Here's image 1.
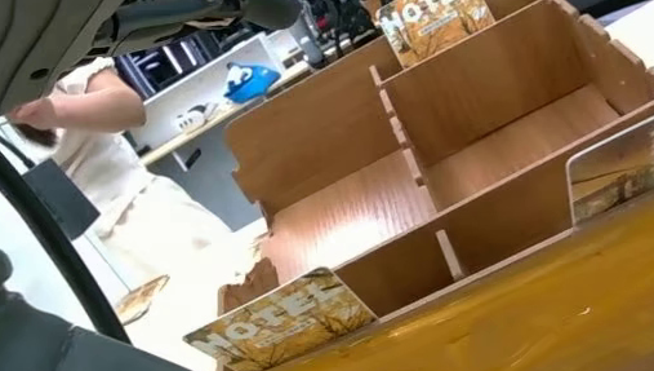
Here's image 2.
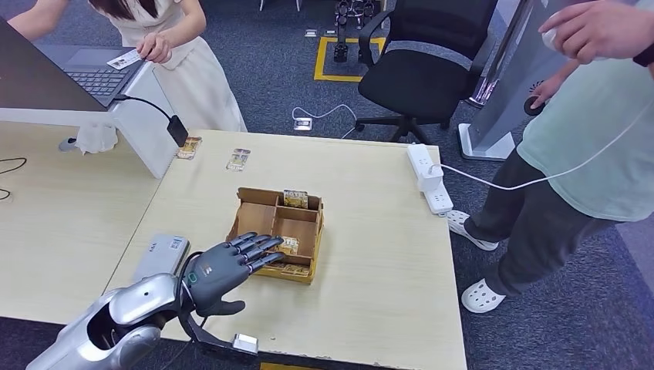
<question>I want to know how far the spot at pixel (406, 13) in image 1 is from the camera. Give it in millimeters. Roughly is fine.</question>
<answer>332 mm</answer>
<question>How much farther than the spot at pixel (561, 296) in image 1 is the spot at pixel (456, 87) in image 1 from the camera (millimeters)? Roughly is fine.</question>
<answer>115 mm</answer>
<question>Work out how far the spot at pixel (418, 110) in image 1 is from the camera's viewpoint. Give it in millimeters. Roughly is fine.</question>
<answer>323 mm</answer>
